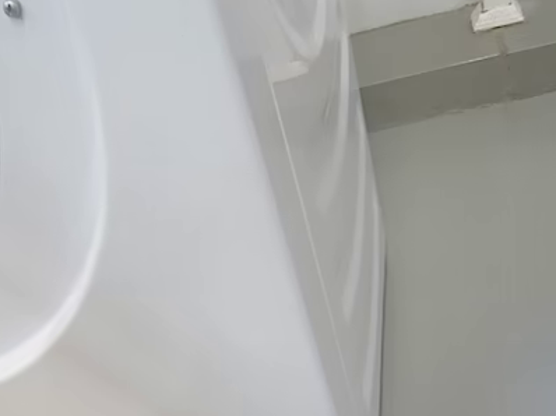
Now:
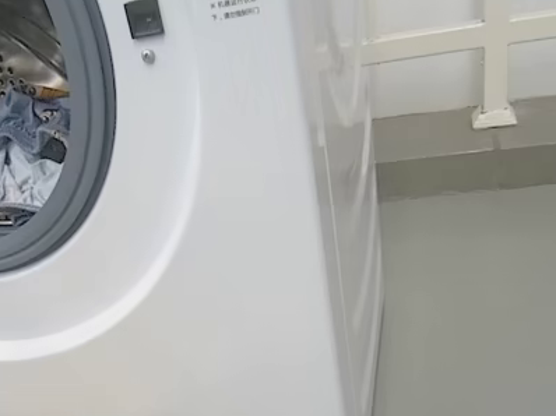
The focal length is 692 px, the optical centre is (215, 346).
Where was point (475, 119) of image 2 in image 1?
[476, 20]
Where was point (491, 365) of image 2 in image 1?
[517, 318]
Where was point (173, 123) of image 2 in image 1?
[66, 94]
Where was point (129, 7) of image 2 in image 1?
out of view
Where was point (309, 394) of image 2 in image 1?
[295, 408]
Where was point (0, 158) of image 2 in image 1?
out of view
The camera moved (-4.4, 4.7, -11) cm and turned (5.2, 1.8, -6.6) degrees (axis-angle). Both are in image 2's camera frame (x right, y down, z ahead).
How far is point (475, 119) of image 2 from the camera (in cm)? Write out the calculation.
Same point in image 1: (476, 20)
Lens distortion: small
With the camera's turn undone = (476, 20) rotated by (-5.2, -1.8, 6.6) degrees = (473, 126)
Disparity in y = 126 - 119 = 7 px, too small to triangulate
Estimated depth ≈ 121.0 cm
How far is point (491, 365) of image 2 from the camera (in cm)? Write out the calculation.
Same point in image 1: (517, 318)
Lens distortion: small
With the camera's turn undone = (517, 318) rotated by (-5.2, -1.8, 6.6) degrees = (490, 414)
Disparity in y = 414 - 365 = 49 px
Pixels from centre = 414 - 346 = 68 px
Depth = (focal length × move down - pixels from centre × move ahead) / disparity = (692 × 4.7 - 68 × (-11)) / 49 = (3252.4 - (-748)) / 49 = 4000.4 / 49 = 81.6 cm
